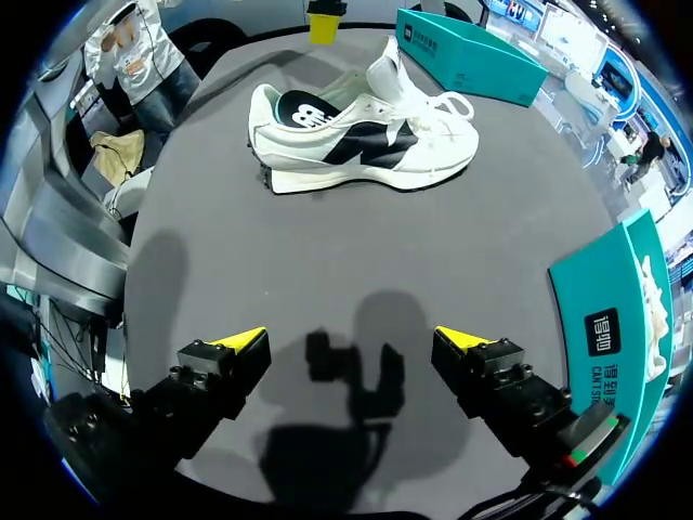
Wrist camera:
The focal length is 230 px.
**Depth of the surface at (416,379) from the viewer?**
19.0 centimeters.

**Depth of the surface at (279,326) from the viewer?**
21.0 centimeters.

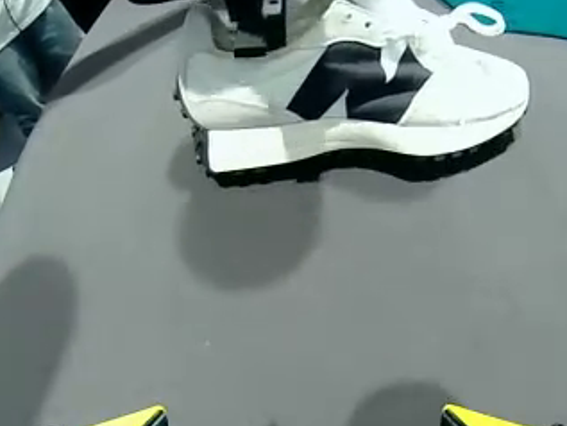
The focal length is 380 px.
**Depth of the surface at (176,342) from the viewer?**
22.9 centimeters.

**Depth of the surface at (151,339) from the viewer?**
23.3 centimeters.

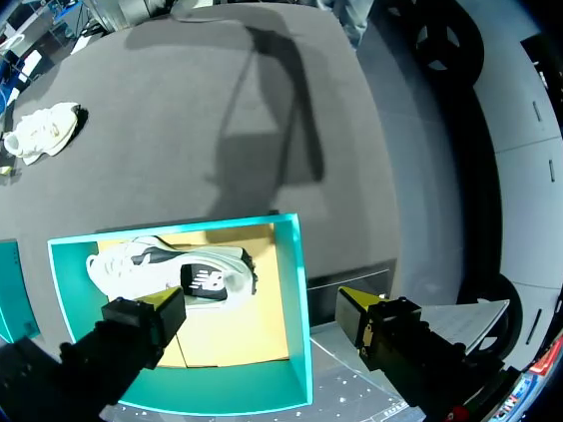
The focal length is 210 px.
**Depth of the surface at (317,167) from the viewer?**
38.7 centimeters.

**Depth of the surface at (307,181) from the viewer?**
38.2 centimeters.

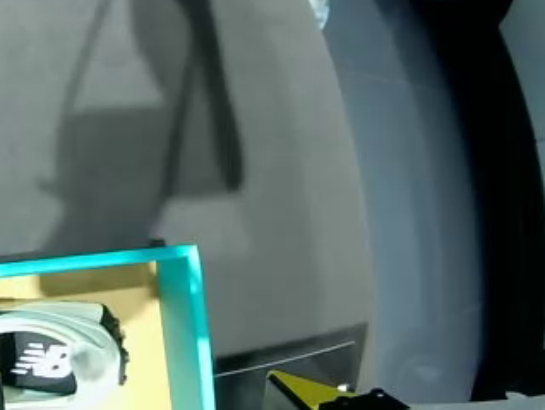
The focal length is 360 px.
**Depth of the surface at (362,55) from the viewer?**
161.6 centimeters.

**Depth of the surface at (400,263) from the viewer?**
152.5 centimeters.

